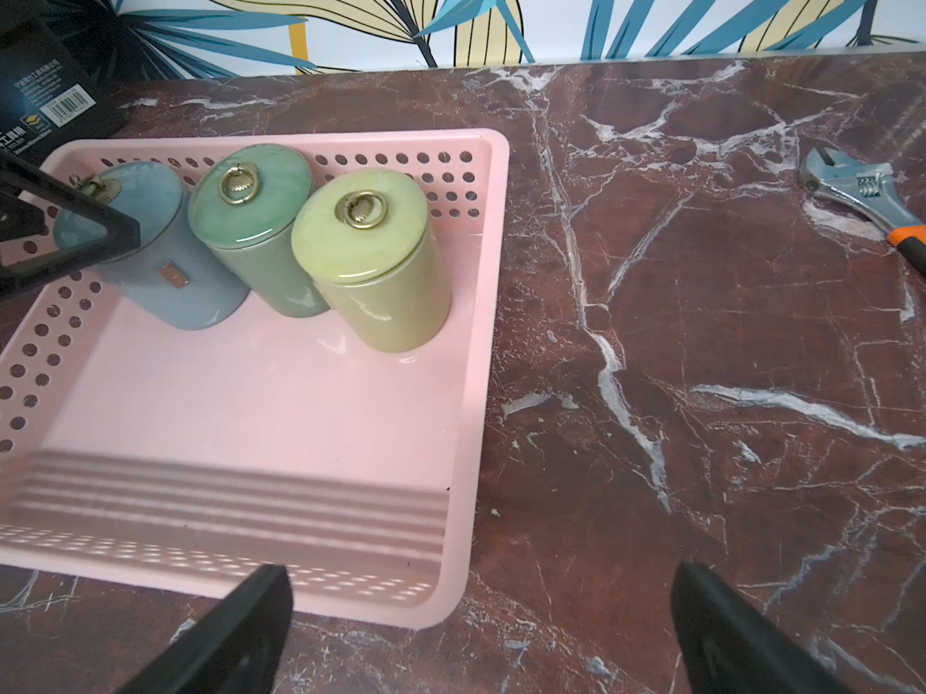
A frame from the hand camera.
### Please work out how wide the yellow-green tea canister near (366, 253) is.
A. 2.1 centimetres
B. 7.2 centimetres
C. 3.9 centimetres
B. 7.2 centimetres

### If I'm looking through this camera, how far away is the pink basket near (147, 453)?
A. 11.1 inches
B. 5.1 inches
A. 11.1 inches

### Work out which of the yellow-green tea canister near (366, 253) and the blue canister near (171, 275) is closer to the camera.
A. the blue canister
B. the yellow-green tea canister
B. the yellow-green tea canister

